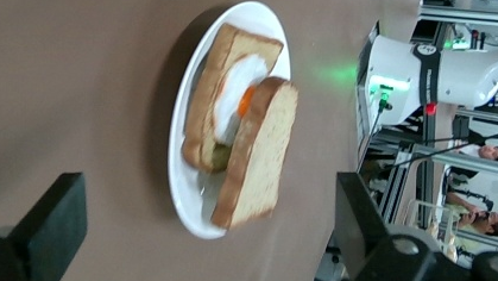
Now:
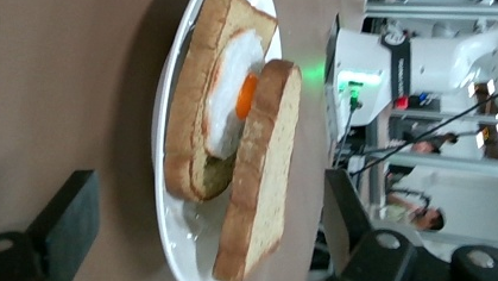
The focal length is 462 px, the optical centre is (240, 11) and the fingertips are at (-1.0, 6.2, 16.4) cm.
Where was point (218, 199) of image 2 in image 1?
[223, 173]
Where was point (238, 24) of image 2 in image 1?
[242, 51]
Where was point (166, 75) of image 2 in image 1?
[185, 86]
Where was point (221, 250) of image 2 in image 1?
[217, 207]
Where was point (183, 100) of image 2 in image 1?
[198, 103]
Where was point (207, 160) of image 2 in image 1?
[215, 145]
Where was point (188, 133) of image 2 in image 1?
[200, 126]
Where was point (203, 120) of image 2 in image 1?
[211, 118]
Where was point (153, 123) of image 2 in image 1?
[173, 118]
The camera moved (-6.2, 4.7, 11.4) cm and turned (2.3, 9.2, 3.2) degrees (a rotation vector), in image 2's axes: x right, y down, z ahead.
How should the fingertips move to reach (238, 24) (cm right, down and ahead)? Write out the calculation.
In image 1: (242, 51)
Lens distortion: small
Corrected for the turn = (242, 51) rotated by (-2.3, -9.2, -3.2) degrees = (170, 72)
Disparity in x = 170 − 238 = -68 px
Pixels from centre = 170 − 240 = -70 px
Depth = (focal length × move right − pixels from centre × move ahead) / disparity = (462 × (-6.2) − (-70) × 11.4) / (-68) = (-2864.4 − (-798)) / (-68) = -2066.4 / (-68) = 30.4 cm
Right of the camera = (x − centre x) × depth / focal length = (238 − 240) × 30.4 / 462 = -0.1 cm
Down from the camera = (y − centre y) × depth / focal length = (24 − 11) × 30.4 / 462 = 0.9 cm
Offset = (right, down, depth) − fingertips = (-0.1, 0.9, 30.4) − (-1.0, 6.2, 16.4) = (0.9, -5.3, 14.0) cm
Between the fingers? no
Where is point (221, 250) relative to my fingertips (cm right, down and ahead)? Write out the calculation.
In image 1: (217, 207)
Lens distortion: small
Corrected for the turn = (217, 207) rotated by (-2.3, -9.2, -3.2) degrees = (152, 237)
Disparity in x = 152 − 221 = -69 px
Pixels from centre = 152 − 240 = -88 px
Depth = (focal length × move right − pixels from centre × move ahead) / disparity = (462 × (-6.2) − (-88) × 11.4) / (-69) = (-2864.4 − (-1003.2)) / (-69) = -1861.2 / (-69) = 27.0 cm
Right of the camera = (x − centre x) × depth / focal length = (221 − 240) × 27.0 / 462 = -1.1 cm
Down from the camera = (y − centre y) × depth / focal length = (250 − 11) × 27.0 / 462 = 14.0 cm
Offset = (right, down, depth) − fingertips = (-1.1, 14.0, 27.0) − (-1.0, 6.2, 16.4) = (-0.1, 7.8, 10.6) cm
Between the fingers? no
